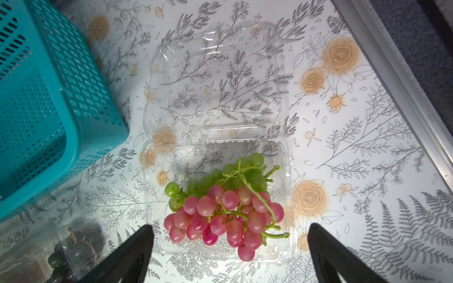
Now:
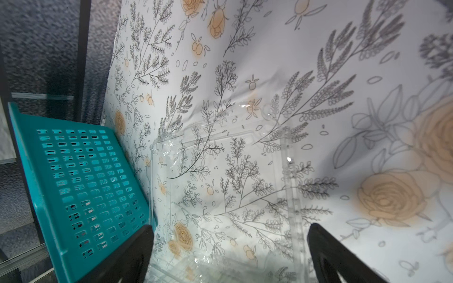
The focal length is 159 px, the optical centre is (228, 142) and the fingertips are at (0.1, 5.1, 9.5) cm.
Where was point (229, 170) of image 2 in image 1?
[229, 73]
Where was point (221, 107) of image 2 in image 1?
[232, 29]
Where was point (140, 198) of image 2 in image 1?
[112, 107]
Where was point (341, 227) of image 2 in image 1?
[292, 100]
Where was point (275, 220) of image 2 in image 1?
[256, 103]
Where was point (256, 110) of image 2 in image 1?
[257, 34]
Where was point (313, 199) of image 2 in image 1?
[280, 86]
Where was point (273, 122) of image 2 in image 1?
[266, 42]
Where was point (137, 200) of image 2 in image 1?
[109, 108]
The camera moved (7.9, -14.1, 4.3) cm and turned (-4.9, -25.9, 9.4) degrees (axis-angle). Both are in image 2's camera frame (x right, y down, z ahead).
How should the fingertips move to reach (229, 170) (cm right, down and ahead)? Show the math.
In image 1: (229, 73)
Lens distortion: small
With the camera's turn undone = (229, 73) rotated by (4.9, 25.9, -9.4) degrees = (293, 43)
Shift in y = 43 − 170 = -127 px
Pixels from centre = 43 − 142 = -99 px
Depth = (focal length × move down − pixels from centre × move ahead) / shift = (159 × (-14.1) − (-99) × 4.3) / (-127) = (-2241.9 − (-425.7)) / (-127) = -1816.2 / (-127) = 14.3 cm
Right of the camera ≈ 0.1 cm
Down from the camera ≈ 2.3 cm
Offset = (right, down, depth) − fingertips = (0.1, 2.3, 14.3) − (0.1, 5.1, 9.5) = (0.0, -2.8, 4.8) cm
Between the fingers? no
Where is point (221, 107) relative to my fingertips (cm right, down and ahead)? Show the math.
In image 1: (232, 29)
Lens distortion: small
With the camera's turn undone = (232, 29) rotated by (4.9, 25.9, -9.4) degrees = (288, -11)
Shift in y = -11 − 107 = -118 px
Pixels from centre = -11 − 142 = -153 px
Depth = (focal length × move down − pixels from centre × move ahead) / shift = (159 × (-14.1) − (-153) × 4.3) / (-118) = (-2241.9 − (-657.9)) / (-118) = -1584 / (-118) = 13.4 cm
Right of the camera ≈ -0.6 cm
Down from the camera ≈ -2.8 cm
Offset = (right, down, depth) − fingertips = (-0.6, -2.8, 13.4) − (0.1, 5.1, 9.5) = (-0.7, -7.9, 3.9) cm
Between the fingers? no
